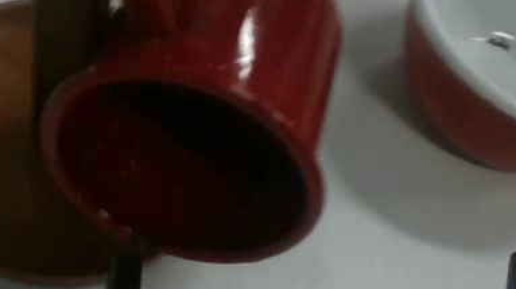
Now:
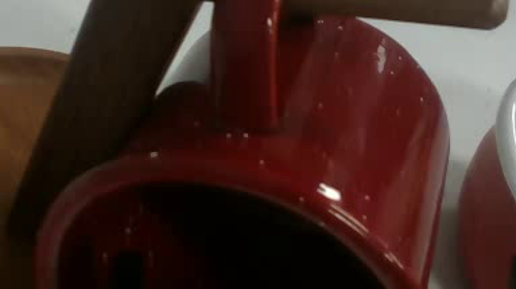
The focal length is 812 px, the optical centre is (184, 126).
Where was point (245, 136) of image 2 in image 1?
[156, 41]
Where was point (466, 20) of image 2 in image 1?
out of view
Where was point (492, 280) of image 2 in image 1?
[429, 103]
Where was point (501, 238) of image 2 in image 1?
[426, 68]
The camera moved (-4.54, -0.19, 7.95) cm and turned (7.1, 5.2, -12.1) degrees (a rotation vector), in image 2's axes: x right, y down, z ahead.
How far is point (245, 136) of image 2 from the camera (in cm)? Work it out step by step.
Match in image 1: (156, 41)
Lens distortion: small
With the camera's turn undone = (156, 41) rotated by (-7.1, -5.2, 12.1) degrees = (91, 129)
Shift in x = 91 - 245 = -154 px
Pixels from centre = 91 - 184 = -93 px
Depth = (focal length * move right - pixels from centre * move ahead) / shift = (812 * (-4.54) - (-93) * 7.95) / (-154) = (-3686.48 - (-739.35)) / (-154) = -2947.13 / (-154) = 19.1 cm
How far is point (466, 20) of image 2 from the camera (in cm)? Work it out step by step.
Match in image 1: out of view, so can't triangulate
Depth: about 17.1 cm
